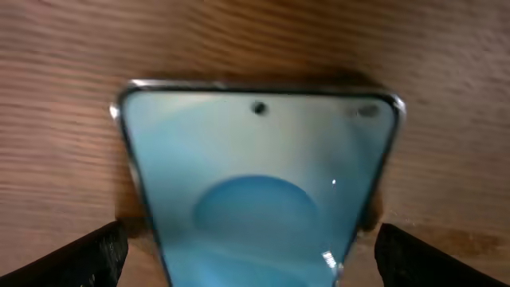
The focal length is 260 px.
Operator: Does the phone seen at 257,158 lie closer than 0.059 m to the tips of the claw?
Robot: yes
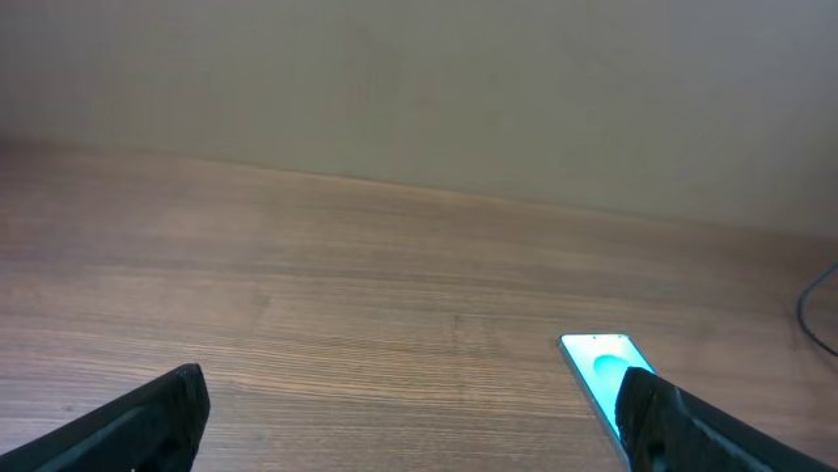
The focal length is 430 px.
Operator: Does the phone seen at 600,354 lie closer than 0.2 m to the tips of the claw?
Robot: no
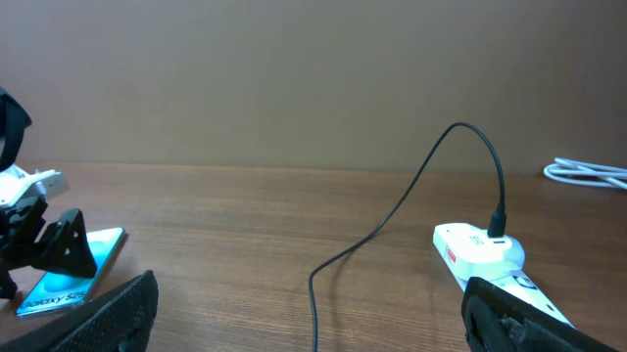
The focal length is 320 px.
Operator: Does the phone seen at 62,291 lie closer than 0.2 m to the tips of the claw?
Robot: no
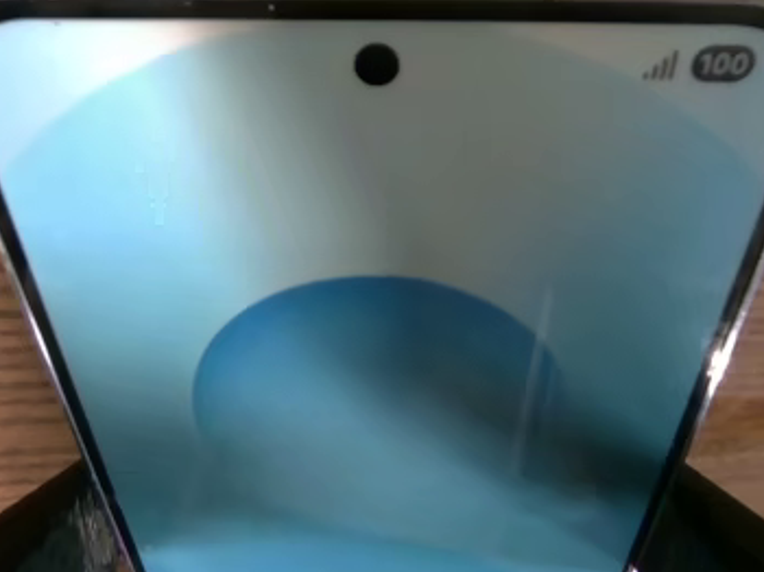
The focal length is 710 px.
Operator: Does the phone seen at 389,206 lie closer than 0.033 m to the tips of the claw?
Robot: no
